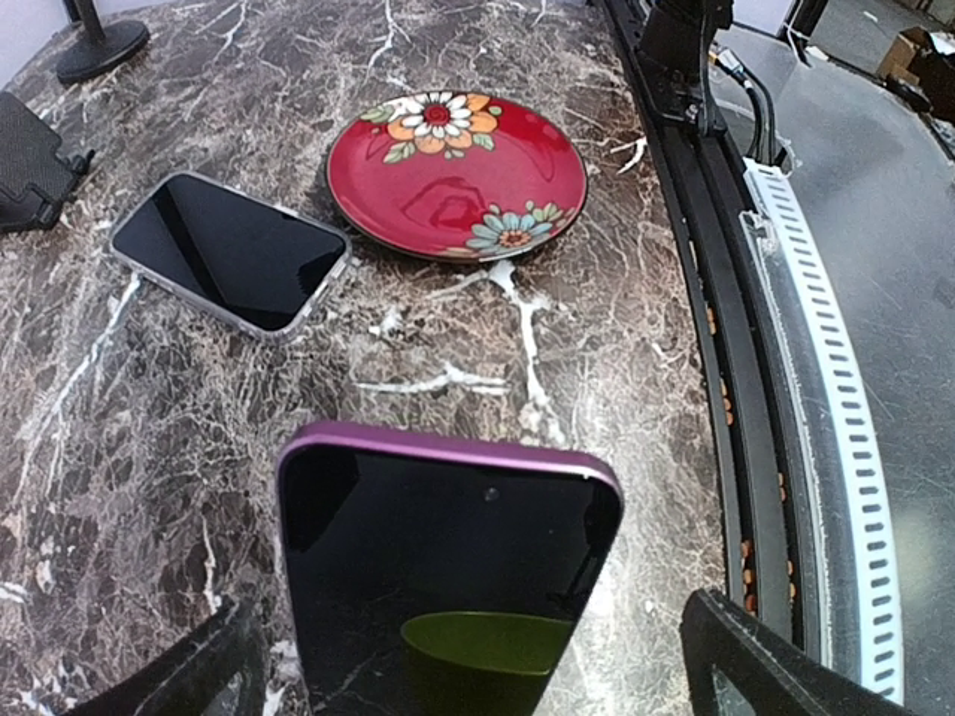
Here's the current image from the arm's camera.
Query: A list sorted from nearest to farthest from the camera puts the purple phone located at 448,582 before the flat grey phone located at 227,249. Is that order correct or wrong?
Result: correct
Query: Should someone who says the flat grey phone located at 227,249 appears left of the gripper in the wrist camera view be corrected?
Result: no
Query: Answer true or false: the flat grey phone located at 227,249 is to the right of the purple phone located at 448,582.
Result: false
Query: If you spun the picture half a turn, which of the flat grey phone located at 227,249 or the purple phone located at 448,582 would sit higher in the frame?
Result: the purple phone
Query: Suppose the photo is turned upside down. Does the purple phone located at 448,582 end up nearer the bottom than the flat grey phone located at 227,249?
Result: no
